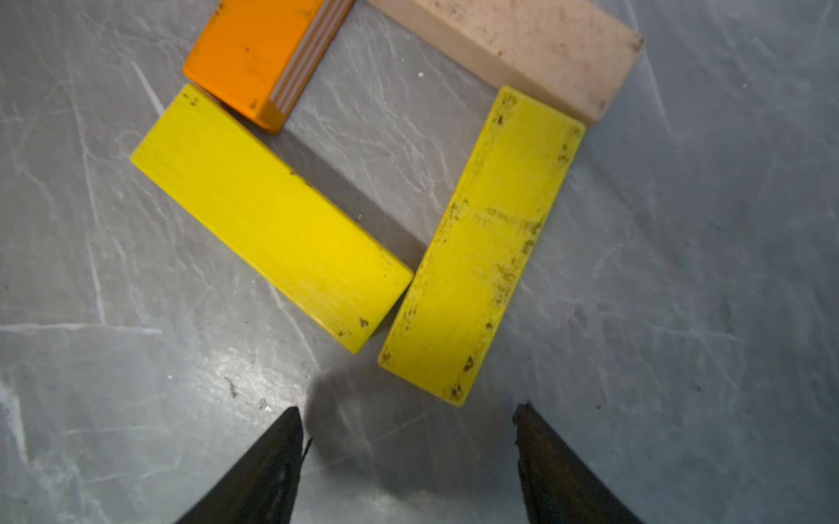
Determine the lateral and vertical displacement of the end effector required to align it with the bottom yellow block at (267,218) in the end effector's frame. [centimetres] 4.4 cm left, 5.8 cm up
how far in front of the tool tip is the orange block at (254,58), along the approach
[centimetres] 4.4 cm
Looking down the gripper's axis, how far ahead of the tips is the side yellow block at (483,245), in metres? 0.019 m
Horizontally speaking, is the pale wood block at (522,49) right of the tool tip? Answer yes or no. Yes
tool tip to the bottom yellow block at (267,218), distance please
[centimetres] 7.6 cm
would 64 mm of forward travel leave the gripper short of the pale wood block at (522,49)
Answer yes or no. No
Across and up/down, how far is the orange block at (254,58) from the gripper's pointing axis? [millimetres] 49 mm left, 98 mm up
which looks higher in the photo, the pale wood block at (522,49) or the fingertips The pale wood block at (522,49)
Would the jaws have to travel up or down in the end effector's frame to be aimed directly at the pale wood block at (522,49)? Up
